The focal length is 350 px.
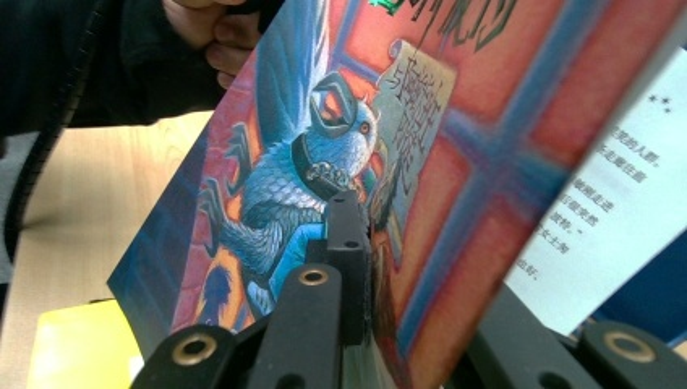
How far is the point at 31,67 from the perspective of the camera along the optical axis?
0.751 feet

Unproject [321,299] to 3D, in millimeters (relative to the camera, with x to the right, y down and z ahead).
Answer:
(-4, 18, 62)

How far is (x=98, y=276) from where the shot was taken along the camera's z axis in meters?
0.27

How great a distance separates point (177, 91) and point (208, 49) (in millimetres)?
40

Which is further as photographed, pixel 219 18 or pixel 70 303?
pixel 70 303

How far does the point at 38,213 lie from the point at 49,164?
75 millimetres

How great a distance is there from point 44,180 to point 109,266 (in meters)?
0.13

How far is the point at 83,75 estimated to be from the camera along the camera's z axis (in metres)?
0.23

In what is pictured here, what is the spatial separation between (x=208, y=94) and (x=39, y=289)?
18.3 centimetres

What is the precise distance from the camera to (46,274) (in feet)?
0.84

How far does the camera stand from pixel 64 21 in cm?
21.8

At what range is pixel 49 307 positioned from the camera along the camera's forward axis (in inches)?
9.43

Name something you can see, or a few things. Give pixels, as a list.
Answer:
- cover (452, 162)
- white page (608, 211)

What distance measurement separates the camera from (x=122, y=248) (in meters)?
0.29

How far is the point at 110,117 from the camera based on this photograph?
25.6 cm

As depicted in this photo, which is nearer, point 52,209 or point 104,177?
point 52,209

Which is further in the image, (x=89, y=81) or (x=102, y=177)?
(x=102, y=177)

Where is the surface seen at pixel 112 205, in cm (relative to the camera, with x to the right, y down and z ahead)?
(-21.7, 1.0, 32.9)
